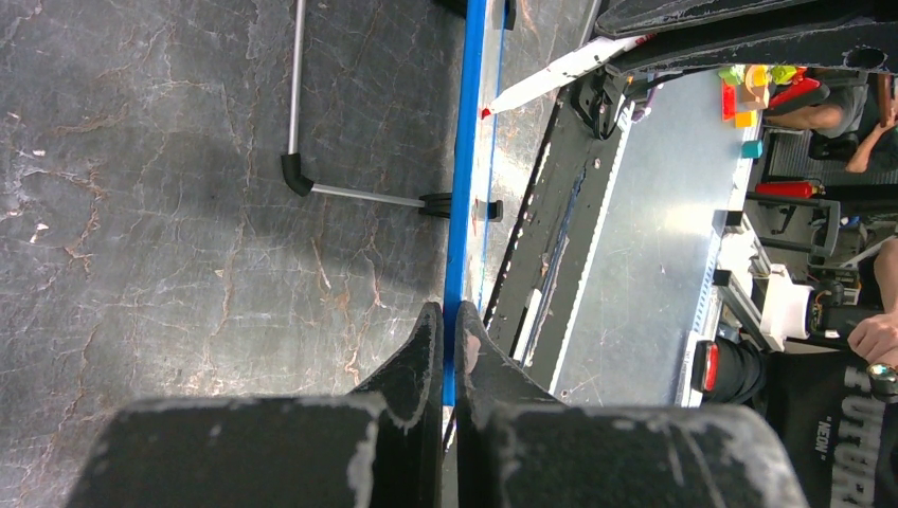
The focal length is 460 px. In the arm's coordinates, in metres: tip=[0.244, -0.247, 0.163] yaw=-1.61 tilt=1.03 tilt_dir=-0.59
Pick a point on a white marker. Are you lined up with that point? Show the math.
White marker: at (588, 57)
Going straight down, the gripper lands at: (275, 276)
Error right in the image ≈ 0.060 m
Error up in the image ≈ 0.092 m
Image right, in the arm's axes = (cos(yaw), sin(yaw)) = (cos(-1.61), sin(-1.61)) = (-0.039, -0.999)
Image up, in the arm's axes = (-sin(yaw), cos(yaw)) = (0.999, -0.039)
Move = error right × image right + error up × image up = 0.060 × (-0.039, -0.999) + 0.092 × (0.999, -0.039) = (0.090, -0.064) m
Target = tip + move = (0.244, -0.247) + (0.090, -0.064) = (0.334, -0.311) m
Length of the move = √(0.090² + (-0.064)²) = 0.110 m
Lined up (within 0.02 m)? 0.110 ≥ 0.02, so no
